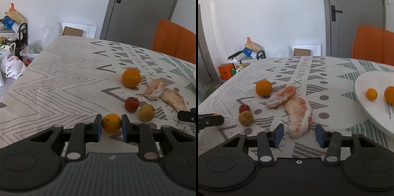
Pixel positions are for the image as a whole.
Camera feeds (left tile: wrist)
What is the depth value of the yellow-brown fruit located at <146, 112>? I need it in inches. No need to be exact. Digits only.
8
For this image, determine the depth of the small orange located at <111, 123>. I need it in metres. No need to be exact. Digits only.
0.13
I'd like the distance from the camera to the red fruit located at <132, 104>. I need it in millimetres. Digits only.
205
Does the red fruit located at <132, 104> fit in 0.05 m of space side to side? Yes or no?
Yes
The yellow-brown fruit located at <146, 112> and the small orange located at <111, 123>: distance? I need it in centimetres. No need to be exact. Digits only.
8
